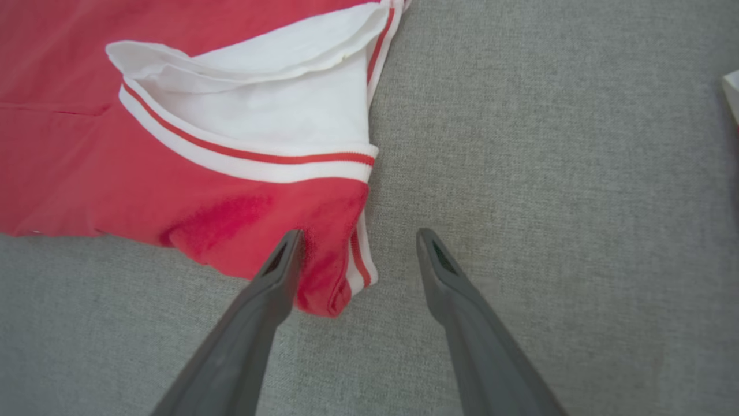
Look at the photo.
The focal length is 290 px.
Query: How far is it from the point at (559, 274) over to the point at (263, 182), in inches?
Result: Roughly 5.0 inches.
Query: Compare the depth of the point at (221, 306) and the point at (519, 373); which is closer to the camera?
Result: It's the point at (519, 373).
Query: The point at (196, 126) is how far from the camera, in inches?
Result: The depth is 5.3 inches.
